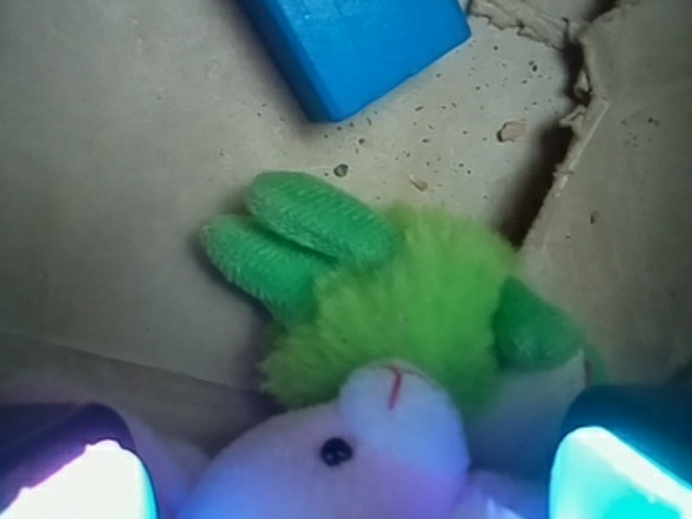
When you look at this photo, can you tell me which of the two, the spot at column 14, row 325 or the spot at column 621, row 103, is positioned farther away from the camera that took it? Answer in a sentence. The spot at column 621, row 103 lies farther out.
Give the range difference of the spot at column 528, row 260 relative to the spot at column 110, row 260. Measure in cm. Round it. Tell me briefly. Close to 2cm.
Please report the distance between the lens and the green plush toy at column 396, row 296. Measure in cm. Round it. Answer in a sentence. I'd say 9cm.
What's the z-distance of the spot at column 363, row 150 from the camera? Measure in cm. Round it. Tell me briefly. Depth: 10cm.
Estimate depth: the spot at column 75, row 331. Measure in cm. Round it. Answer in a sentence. Its depth is about 9cm.
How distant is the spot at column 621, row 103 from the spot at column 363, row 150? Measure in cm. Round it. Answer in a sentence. It comes to 6cm.
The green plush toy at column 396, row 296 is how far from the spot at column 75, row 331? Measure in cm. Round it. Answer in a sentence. My estimate is 5cm.
